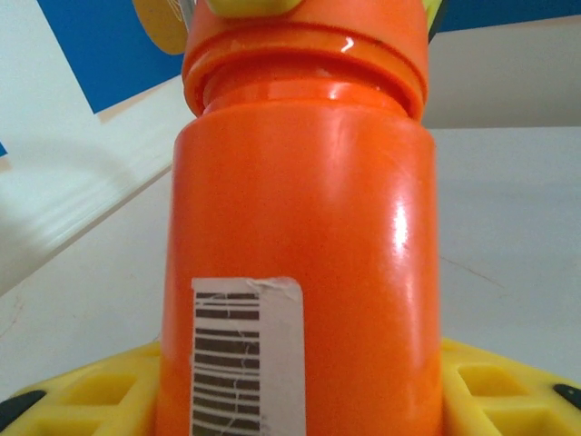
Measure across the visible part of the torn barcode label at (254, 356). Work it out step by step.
True size ≈ 1.8 cm
Edges: (191, 356), (304, 356)
Apparent size = 304 - 191 = 113 px
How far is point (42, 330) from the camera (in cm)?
33.7
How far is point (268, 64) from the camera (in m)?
0.060
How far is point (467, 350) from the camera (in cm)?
7.2
